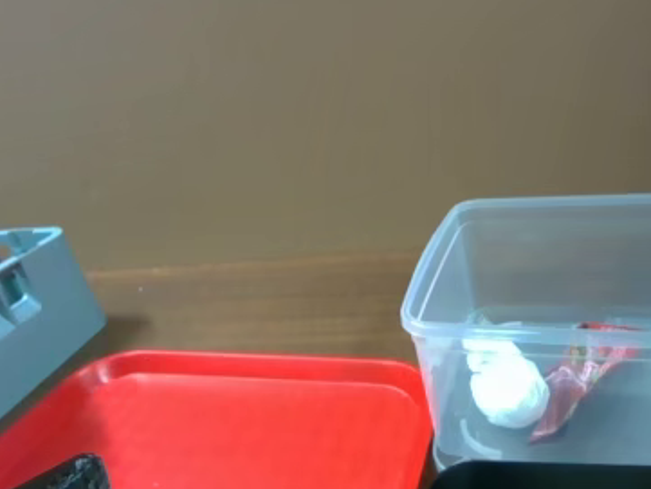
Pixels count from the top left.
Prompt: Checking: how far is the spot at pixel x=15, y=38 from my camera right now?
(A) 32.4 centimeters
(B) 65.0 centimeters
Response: B

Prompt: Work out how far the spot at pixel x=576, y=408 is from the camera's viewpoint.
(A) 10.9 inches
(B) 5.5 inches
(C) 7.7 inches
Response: A

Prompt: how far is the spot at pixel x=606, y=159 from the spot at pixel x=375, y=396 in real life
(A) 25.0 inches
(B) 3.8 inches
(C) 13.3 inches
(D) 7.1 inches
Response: C

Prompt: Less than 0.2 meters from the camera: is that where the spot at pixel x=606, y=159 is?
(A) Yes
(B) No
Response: B

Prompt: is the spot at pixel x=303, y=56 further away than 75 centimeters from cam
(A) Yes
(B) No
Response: B

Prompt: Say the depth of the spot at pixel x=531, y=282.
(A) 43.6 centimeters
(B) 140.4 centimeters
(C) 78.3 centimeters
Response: A

